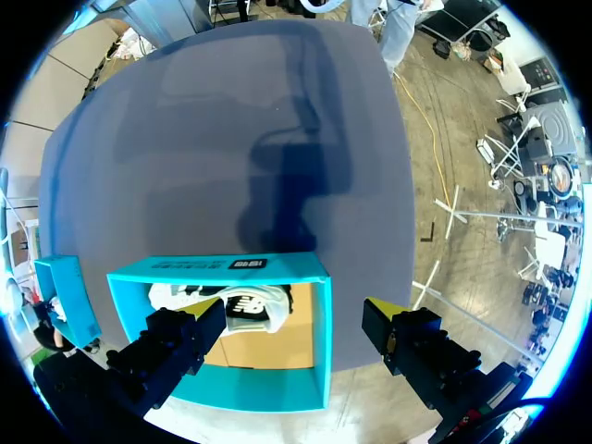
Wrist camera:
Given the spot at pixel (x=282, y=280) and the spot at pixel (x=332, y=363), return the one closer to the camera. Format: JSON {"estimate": "spot at pixel (x=282, y=280)"}
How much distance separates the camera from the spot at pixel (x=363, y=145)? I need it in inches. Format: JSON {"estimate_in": 14}
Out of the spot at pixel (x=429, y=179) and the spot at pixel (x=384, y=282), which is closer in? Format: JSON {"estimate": "spot at pixel (x=384, y=282)"}
